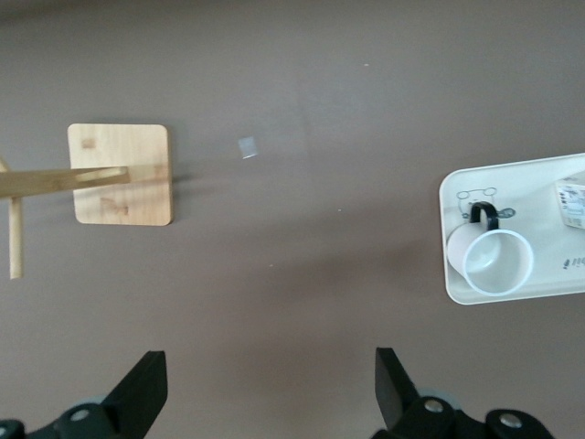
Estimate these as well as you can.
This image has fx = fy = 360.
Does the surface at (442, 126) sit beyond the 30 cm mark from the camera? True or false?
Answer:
True
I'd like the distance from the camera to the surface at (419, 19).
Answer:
50.8 cm
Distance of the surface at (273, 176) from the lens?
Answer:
56.0 cm
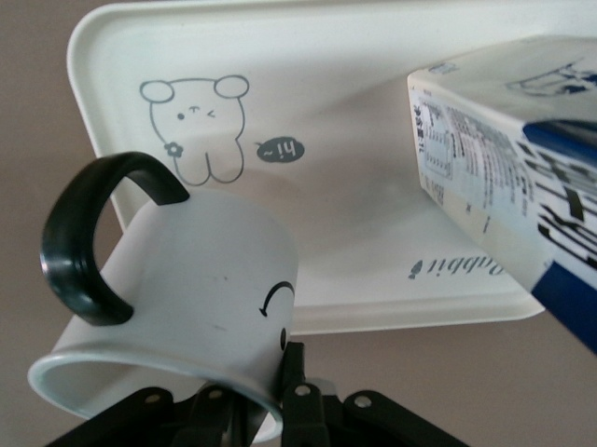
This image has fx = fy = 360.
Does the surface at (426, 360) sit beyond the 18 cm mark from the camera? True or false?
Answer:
True
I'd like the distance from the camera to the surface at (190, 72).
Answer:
19.2 cm
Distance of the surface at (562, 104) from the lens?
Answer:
11.6 cm
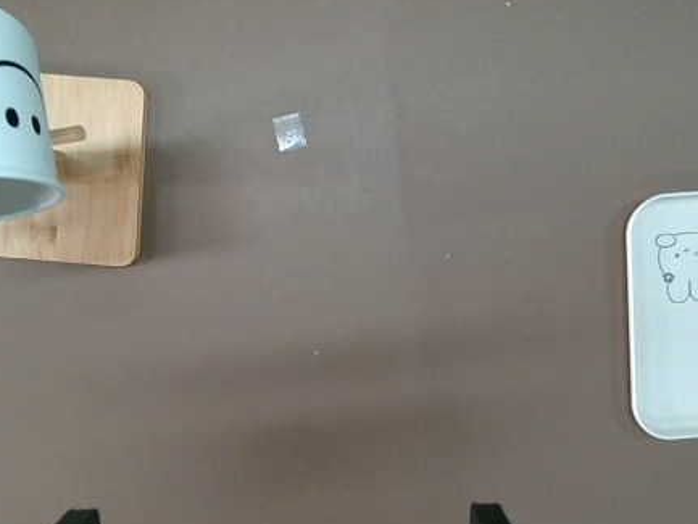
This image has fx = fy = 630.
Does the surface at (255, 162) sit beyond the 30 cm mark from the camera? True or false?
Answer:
True
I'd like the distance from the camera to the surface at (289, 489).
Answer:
56.1 cm
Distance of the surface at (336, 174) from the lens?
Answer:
54.7 cm
